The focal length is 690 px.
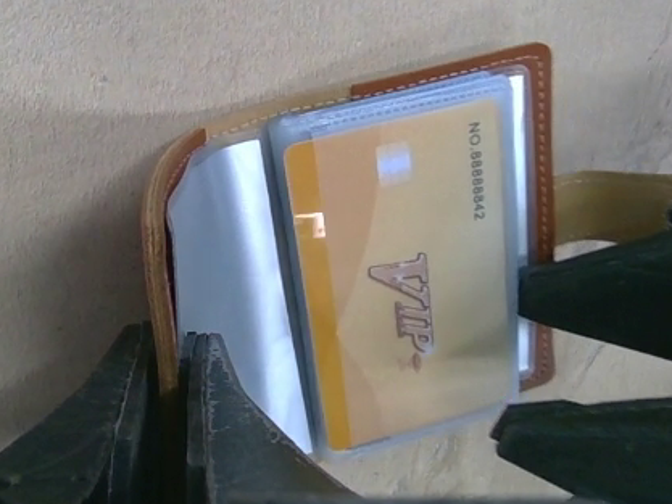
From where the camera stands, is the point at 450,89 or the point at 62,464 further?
the point at 450,89

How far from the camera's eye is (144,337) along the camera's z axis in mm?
128

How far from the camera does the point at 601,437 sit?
15.2 centimetres

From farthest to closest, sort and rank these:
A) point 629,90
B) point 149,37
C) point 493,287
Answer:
point 629,90, point 493,287, point 149,37

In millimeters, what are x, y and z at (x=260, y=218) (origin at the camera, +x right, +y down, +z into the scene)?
(-18, -8, 160)

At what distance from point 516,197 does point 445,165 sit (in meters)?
0.025

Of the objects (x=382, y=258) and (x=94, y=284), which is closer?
(x=94, y=284)

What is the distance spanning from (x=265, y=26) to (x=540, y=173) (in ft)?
0.270

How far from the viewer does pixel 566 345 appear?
0.895 ft

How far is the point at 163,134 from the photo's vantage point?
15.1 cm

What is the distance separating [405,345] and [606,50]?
13.2 centimetres

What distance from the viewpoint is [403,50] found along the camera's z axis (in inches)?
7.52

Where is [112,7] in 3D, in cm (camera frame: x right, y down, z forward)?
(-4.7, -5.1, 13.7)

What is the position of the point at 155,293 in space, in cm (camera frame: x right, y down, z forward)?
(-3.6, 0.8, 13.6)

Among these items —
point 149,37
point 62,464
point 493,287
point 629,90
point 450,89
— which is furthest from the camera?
point 629,90

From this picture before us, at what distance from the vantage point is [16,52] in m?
0.127

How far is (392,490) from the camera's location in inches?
9.03

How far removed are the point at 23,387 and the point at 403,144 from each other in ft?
0.338

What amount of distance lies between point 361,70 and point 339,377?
80mm

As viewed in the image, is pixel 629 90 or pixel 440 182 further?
pixel 629 90

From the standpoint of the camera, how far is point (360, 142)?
0.535ft

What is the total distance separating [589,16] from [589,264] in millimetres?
96

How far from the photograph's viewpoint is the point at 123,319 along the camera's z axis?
0.155 m
